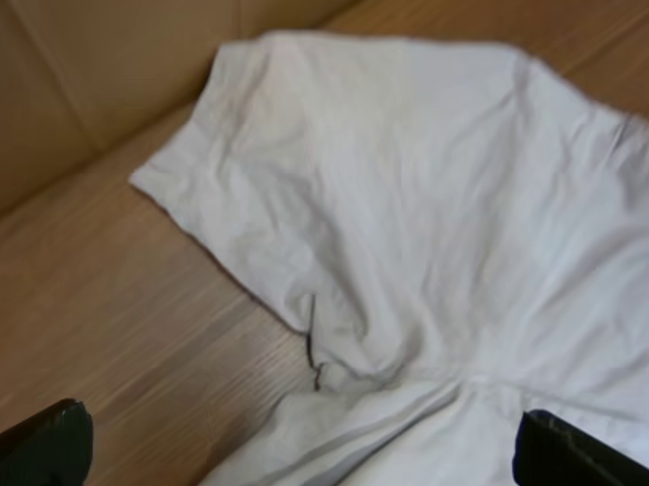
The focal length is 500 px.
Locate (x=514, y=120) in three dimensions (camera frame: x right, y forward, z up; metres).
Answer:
(0.166, 0.440, 0.107)

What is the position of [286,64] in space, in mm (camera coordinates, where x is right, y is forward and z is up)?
(-33, 431, 155)

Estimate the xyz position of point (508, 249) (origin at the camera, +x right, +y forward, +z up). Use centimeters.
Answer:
(14.8, 40.2, -0.6)

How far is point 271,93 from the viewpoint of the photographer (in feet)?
1.381

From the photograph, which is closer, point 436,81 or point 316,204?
point 316,204

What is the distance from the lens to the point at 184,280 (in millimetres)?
363

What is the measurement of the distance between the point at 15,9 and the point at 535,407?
0.416 m

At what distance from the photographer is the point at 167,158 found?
0.390m

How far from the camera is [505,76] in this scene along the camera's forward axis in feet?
1.482

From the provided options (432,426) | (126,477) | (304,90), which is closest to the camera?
(126,477)

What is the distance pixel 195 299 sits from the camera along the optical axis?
1.178 ft

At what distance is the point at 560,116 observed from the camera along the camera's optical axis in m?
0.449

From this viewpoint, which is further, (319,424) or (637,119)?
(637,119)

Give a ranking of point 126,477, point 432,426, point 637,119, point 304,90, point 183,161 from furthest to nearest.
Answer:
point 637,119
point 304,90
point 183,161
point 432,426
point 126,477

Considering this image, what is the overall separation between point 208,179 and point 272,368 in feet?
0.508

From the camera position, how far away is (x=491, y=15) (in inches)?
18.75

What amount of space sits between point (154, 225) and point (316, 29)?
9.04 inches

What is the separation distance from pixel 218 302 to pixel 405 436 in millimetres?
164

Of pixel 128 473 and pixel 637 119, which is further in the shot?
pixel 637 119

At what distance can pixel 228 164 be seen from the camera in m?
0.395

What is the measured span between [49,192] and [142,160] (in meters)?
0.073

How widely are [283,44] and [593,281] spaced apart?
32.6 centimetres

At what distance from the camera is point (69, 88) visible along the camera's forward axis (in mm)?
303
